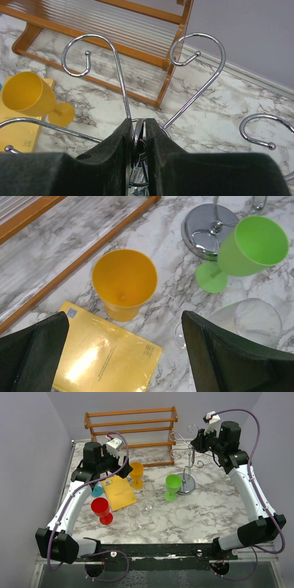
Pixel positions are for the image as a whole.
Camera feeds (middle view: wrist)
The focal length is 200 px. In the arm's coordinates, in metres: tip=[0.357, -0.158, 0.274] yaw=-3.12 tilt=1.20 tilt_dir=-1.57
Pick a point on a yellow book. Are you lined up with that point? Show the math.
Yellow book: at (102, 364)
Going straight down, the gripper lands at: (121, 341)
Error right in the picture ≈ -0.034 m
Error up in the picture ≈ -0.040 m
Picture right, in the arm's axes = (cos(yaw), sin(yaw)) = (cos(-3.12), sin(-3.12)) = (-1.000, -0.022)
Picture up, in the arm's axes = (-sin(yaw), cos(yaw)) = (0.022, -1.000)
Move = error right × picture right + error up × picture up = -0.034 × (-1.000, -0.022) + (-0.040) × (0.022, -1.000) = (0.033, 0.041) m
New position = tip + move = (0.357, -0.158) + (0.033, 0.041) = (0.390, -0.117) m
Distance to move = √(0.033² + 0.041²) = 0.053 m
Lined up (within 0.02 m)? 0.053 ≥ 0.02, so no
